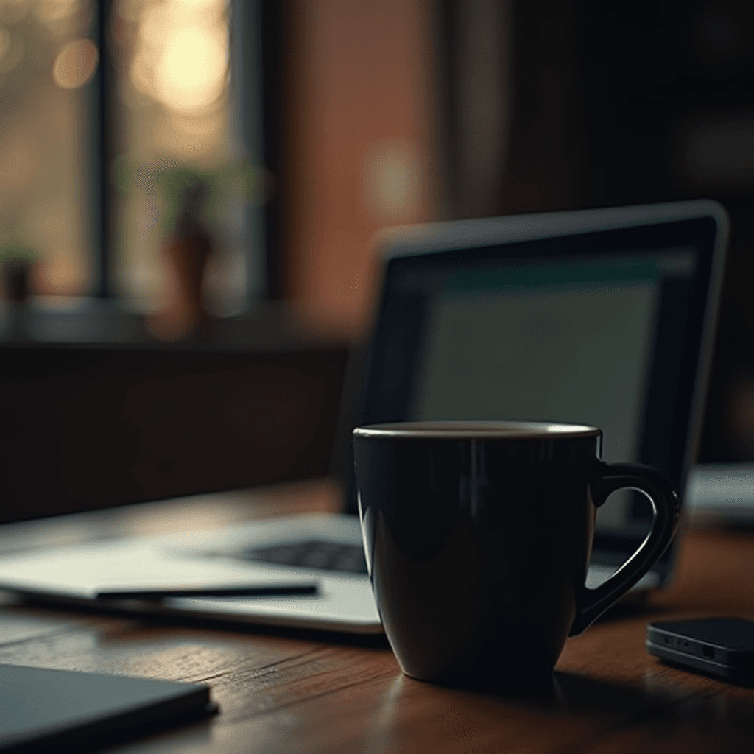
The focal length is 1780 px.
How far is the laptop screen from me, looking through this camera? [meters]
1.045 metres
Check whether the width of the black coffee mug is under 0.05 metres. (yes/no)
no
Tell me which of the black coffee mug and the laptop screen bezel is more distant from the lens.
the laptop screen bezel
